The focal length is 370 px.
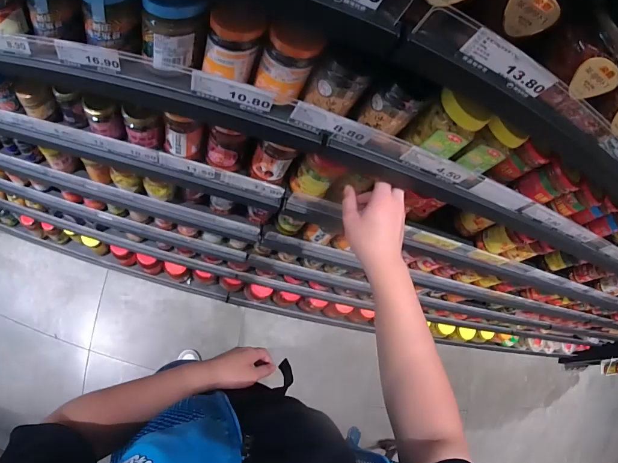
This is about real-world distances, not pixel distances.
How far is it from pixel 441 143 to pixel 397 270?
0.542ft

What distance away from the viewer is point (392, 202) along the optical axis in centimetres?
46.0

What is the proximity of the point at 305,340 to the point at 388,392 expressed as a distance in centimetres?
109.8

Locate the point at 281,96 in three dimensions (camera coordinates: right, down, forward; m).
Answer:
(-0.029, -0.139, 0.362)

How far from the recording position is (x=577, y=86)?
0.795 ft

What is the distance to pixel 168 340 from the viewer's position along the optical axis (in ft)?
4.36

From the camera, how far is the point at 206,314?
1430 mm

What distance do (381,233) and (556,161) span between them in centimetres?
24.9

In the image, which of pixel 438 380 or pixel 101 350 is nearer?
pixel 438 380

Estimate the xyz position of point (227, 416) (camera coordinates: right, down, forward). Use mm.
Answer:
(-92, 201, 360)

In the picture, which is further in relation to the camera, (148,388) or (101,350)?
(101,350)

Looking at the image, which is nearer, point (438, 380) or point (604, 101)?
point (604, 101)

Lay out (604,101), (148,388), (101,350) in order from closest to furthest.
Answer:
(604,101)
(148,388)
(101,350)

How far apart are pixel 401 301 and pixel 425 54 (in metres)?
0.29

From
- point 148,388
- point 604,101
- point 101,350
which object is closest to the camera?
point 604,101

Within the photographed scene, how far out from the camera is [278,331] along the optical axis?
147.4 centimetres

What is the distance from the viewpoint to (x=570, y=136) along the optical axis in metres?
0.30

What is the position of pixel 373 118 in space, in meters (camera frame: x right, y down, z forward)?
(0.069, -0.122, 0.380)

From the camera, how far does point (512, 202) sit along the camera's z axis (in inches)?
17.90

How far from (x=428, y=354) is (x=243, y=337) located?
3.784 feet

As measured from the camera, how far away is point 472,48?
0.25m

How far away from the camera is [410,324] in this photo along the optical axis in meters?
0.43

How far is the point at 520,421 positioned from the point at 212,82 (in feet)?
7.49
